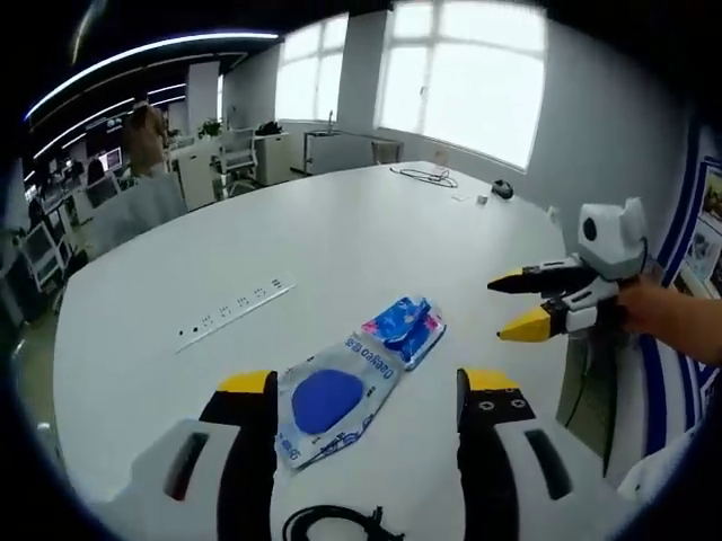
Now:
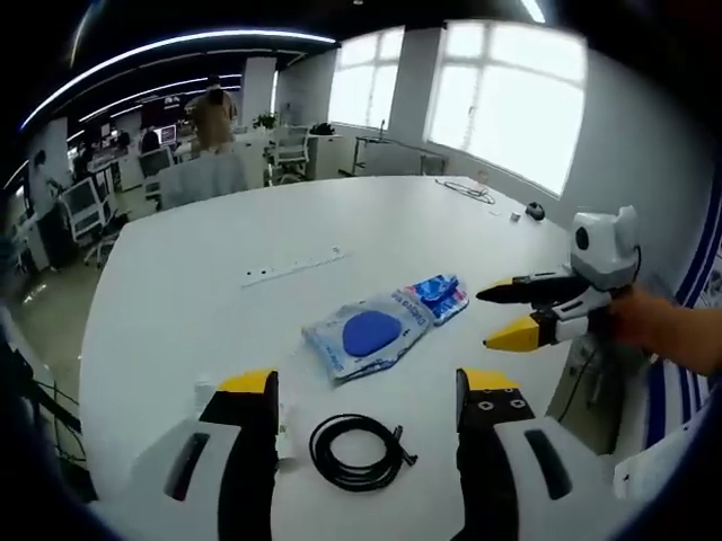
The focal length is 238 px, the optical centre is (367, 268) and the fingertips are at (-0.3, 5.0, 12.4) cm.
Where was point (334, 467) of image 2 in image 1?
out of view
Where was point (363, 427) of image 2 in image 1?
[338, 515]
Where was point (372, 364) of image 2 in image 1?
[334, 442]
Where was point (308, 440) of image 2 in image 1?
[281, 532]
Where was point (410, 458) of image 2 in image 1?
[395, 537]
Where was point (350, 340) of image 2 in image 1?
[303, 415]
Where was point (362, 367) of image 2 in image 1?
[322, 449]
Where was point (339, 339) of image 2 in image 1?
[289, 415]
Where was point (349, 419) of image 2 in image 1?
[320, 510]
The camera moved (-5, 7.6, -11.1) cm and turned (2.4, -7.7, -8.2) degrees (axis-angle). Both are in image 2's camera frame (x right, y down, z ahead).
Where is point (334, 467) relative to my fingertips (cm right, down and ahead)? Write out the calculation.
Same point in image 1: out of view, so can't triangulate
Depth: about 21.0 cm
Right of the camera: about -4.0 cm
Down from the camera: about 24.1 cm
Offset = (right, down, depth) - fingertips = (-4.0, 24.1, 21.0) - (-0.3, 5.0, 12.4) = (-3.7, 19.1, 8.6) cm
Between the fingers? no
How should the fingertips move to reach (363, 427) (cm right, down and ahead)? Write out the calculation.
Same point in image 1: (338, 515)
Lens distortion: too large to triangulate
Depth: about 26.4 cm
Right of the camera: about -0.5 cm
Down from the camera: about 21.1 cm
Offset = (right, down, depth) - fingertips = (-0.5, 21.1, 26.4) - (-0.3, 5.0, 12.4) = (-0.2, 16.1, 14.0) cm
Between the fingers? no
